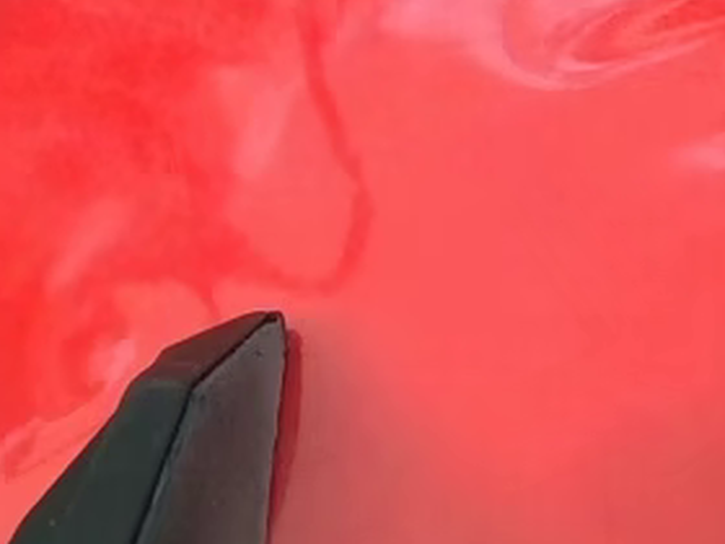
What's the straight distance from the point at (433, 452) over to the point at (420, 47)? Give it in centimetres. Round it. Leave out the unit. 6
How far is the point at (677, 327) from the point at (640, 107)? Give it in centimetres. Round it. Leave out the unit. 3
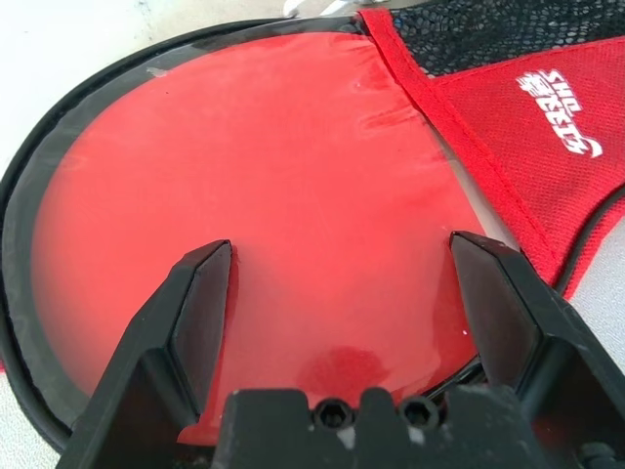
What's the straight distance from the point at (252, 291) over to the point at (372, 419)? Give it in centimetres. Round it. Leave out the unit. 8
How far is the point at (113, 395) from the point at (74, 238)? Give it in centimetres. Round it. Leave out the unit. 9
